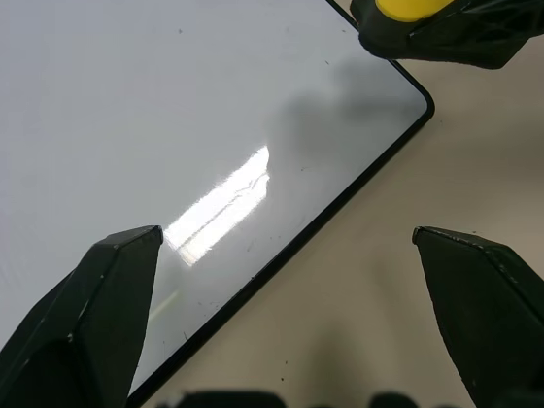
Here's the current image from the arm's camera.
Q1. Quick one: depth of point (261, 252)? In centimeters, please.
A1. The camera is 15.4 cm from point (261, 252).

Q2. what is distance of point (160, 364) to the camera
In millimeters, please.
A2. 128 mm.

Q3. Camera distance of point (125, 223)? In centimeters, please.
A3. Estimated at 14.2 cm.

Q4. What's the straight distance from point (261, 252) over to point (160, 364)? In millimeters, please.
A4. 55 mm or so.

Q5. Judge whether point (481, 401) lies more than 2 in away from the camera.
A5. Yep.

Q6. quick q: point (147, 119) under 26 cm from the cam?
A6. Yep.

